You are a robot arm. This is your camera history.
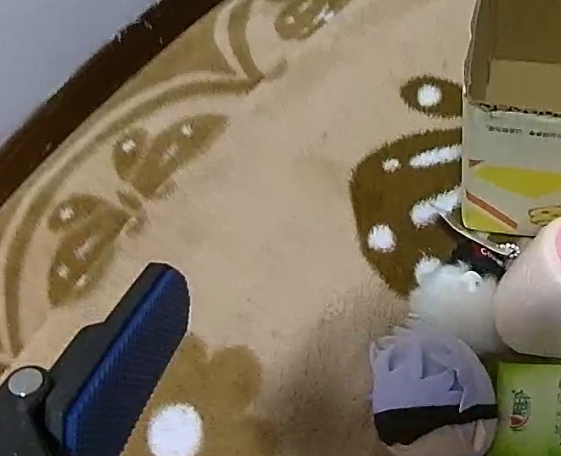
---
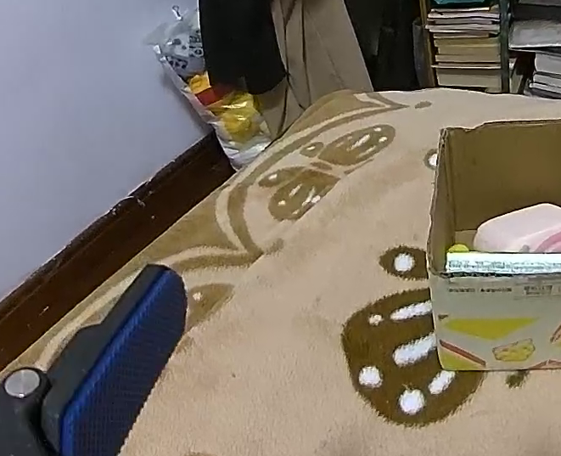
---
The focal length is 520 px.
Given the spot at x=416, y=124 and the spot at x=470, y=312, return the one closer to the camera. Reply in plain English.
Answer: Closer: the spot at x=470, y=312
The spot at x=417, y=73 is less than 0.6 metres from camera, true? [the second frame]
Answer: nope
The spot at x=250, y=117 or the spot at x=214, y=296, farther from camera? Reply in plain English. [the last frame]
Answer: That's the spot at x=250, y=117.
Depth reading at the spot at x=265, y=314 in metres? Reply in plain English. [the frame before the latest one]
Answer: I'd say 0.297 metres.
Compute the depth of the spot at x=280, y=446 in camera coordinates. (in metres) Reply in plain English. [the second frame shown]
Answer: About 0.333 metres.
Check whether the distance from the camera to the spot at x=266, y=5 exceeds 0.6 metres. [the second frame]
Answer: yep
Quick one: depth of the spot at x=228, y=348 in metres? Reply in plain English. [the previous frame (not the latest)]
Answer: Depth: 0.293 metres.
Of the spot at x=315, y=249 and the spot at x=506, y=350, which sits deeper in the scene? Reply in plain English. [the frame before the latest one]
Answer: The spot at x=315, y=249 sits farther back.
